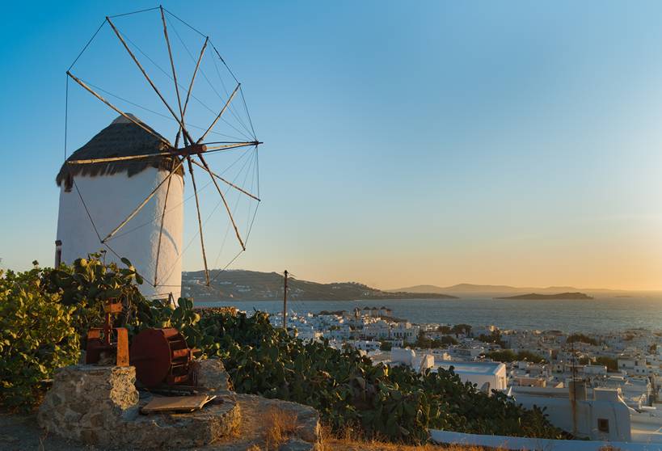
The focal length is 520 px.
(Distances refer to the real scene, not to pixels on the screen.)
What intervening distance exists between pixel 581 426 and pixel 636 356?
122 ft

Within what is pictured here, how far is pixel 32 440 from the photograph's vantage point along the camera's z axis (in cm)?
423

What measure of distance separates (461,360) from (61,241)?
63.4 feet

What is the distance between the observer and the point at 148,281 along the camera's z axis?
520 inches

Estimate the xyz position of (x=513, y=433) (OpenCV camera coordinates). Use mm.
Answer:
(3492, 3978, 9906)

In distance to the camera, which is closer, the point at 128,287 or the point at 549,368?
the point at 128,287

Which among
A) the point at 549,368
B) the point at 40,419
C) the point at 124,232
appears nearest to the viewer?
the point at 40,419

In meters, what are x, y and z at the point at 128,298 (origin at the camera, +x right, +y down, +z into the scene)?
(-2.89, 1.04, 7.40)

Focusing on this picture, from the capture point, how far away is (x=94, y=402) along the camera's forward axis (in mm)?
4207

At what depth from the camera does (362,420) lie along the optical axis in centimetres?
735

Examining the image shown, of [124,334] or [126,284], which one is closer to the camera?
[124,334]

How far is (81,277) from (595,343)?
61.7 meters

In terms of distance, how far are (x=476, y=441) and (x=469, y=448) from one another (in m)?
1.27

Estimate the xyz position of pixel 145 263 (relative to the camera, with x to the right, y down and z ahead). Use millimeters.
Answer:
(-4736, 957, 13203)

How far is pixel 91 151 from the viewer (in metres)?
14.0

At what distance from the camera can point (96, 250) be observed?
513 inches

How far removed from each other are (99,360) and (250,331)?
5.33 meters

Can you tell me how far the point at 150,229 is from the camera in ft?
44.0

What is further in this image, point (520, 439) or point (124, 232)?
point (124, 232)

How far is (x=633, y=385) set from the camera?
80.2ft

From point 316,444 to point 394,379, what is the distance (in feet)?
18.4

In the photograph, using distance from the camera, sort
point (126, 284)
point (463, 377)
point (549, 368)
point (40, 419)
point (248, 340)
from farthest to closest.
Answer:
point (549, 368) → point (463, 377) → point (248, 340) → point (126, 284) → point (40, 419)

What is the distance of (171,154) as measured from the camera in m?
13.6
